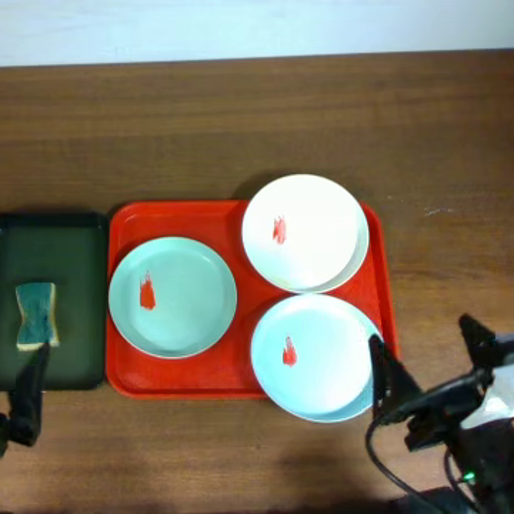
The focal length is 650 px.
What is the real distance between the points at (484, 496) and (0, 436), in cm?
38.7
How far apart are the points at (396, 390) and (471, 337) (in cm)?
13.0
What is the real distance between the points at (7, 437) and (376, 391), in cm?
32.4
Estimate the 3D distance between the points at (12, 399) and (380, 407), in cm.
31.5
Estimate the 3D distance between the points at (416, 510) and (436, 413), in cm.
22.5
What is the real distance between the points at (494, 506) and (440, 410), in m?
0.081
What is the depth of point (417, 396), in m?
0.530
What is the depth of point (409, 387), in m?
0.535
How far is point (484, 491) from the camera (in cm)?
52.3
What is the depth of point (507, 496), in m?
0.500
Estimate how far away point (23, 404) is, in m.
0.519
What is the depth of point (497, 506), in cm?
50.4
